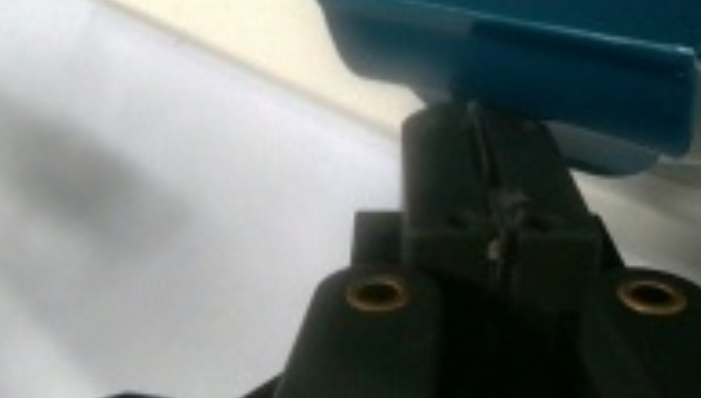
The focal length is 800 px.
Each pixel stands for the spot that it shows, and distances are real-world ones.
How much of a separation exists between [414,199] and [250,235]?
0.12 metres

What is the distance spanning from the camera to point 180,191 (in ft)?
0.70

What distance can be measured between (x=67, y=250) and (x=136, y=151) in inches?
1.29

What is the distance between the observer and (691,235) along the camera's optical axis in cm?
13.5

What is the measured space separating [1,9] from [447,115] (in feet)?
0.87

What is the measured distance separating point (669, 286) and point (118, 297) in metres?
0.16

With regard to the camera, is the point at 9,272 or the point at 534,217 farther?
the point at 9,272

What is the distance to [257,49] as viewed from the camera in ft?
0.68

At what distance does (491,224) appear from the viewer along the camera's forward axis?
0.258ft

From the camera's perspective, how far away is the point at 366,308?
0.237 ft

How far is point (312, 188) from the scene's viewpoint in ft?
0.64

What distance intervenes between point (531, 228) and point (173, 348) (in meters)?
0.13

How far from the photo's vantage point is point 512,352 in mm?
81

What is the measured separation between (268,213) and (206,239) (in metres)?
0.02

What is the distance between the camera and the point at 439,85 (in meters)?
0.10

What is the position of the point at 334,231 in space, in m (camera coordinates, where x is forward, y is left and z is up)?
(0.184, 0.003, -0.007)

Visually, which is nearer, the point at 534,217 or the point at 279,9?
the point at 534,217

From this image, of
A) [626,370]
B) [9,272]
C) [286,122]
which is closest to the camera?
[626,370]

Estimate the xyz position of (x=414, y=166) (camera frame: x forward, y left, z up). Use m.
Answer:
(0.089, -0.007, 0.004)

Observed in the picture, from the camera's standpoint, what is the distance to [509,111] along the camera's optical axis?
0.308ft

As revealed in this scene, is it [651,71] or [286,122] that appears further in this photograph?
[286,122]

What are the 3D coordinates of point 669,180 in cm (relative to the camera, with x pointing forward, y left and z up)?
(14.1, -5.8, 0.3)

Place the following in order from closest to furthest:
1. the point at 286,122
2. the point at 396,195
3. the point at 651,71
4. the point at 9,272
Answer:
the point at 651,71
the point at 396,195
the point at 286,122
the point at 9,272
